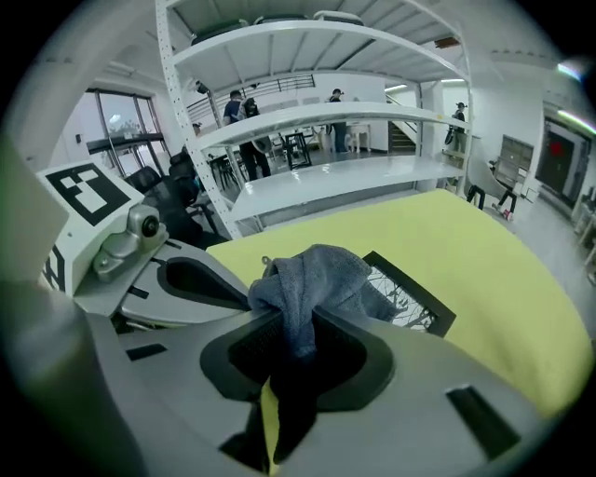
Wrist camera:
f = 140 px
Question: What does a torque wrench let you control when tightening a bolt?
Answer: How much turning force is applied

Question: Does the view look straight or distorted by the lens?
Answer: Distorted, with a fisheye curve

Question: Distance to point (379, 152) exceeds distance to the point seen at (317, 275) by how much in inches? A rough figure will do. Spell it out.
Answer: One hundred thirteen inches.

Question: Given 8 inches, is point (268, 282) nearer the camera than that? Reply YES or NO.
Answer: YES.

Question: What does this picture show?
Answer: A gripper holds a bunched grey-blue cloth over a yellow surface, with white shelving and several people in the room behind.

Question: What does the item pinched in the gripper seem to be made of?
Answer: It seems to be made of soft fabric.

